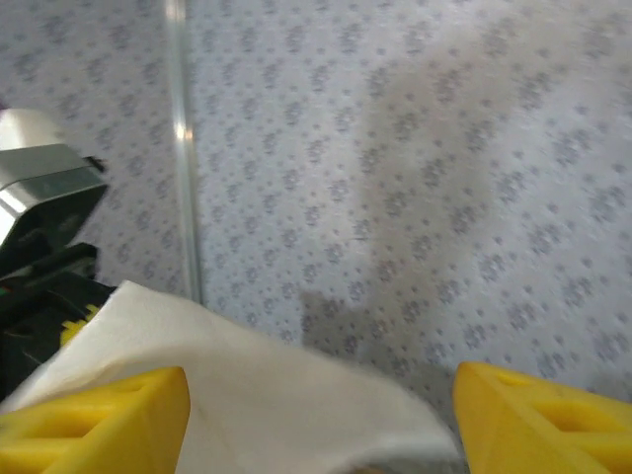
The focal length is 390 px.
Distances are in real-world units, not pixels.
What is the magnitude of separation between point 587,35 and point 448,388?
0.585 meters

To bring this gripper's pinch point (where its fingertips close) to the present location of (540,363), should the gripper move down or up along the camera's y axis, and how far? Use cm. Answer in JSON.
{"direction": "down", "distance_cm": 16.3}

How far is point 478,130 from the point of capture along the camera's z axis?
560 millimetres

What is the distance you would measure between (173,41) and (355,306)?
0.693 meters

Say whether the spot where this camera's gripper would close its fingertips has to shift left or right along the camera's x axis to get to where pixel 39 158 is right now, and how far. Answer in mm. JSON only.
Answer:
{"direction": "left", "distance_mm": 97}

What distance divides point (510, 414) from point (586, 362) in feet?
2.054

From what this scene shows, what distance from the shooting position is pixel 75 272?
0.196 metres

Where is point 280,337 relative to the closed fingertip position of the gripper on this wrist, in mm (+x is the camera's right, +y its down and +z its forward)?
(-91, 210, 856)

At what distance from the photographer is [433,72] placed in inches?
22.59

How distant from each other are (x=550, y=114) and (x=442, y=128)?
0.143m

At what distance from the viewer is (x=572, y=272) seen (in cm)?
53.8

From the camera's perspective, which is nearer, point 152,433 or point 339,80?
point 152,433

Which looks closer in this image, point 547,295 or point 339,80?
point 547,295

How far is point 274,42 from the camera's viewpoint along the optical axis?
2.372 ft

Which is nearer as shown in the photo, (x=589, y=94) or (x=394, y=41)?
(x=589, y=94)

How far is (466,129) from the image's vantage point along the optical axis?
568 millimetres

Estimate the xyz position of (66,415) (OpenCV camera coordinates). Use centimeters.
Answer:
(-4.7, 3.3, 7.1)

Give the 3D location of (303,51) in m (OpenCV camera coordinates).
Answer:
(-0.025, -0.335, 0.692)

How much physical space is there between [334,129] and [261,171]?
0.210m

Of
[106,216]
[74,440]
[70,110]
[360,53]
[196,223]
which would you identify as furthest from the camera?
[196,223]

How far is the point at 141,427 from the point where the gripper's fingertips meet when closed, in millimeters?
40

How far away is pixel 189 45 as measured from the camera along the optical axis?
853mm

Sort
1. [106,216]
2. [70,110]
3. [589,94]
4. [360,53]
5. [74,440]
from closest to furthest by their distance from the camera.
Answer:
[74,440] < [589,94] < [360,53] < [70,110] < [106,216]

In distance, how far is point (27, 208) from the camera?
120 millimetres

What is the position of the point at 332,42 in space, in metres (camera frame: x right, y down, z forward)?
(0.025, -0.332, 0.654)

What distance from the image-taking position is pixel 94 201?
6.13 inches

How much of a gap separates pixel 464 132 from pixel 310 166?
295mm
